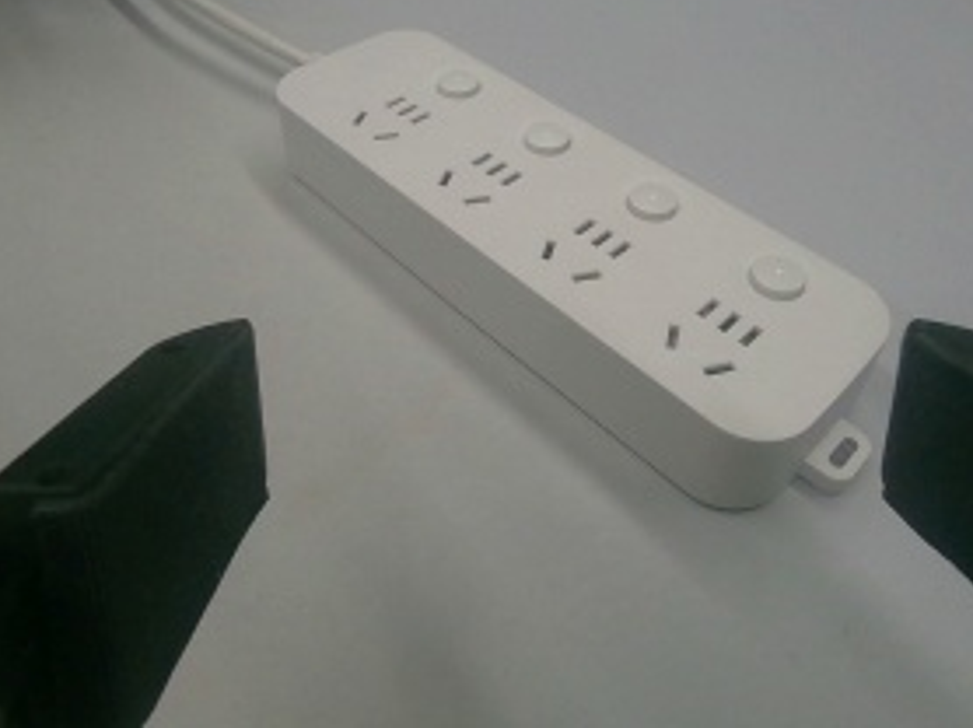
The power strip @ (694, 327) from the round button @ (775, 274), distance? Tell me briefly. Best guess: 0.030 meters.
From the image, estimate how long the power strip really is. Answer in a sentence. It comes to about 0.201 meters.
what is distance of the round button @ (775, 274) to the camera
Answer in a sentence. The camera is 0.199 meters from the round button @ (775, 274).
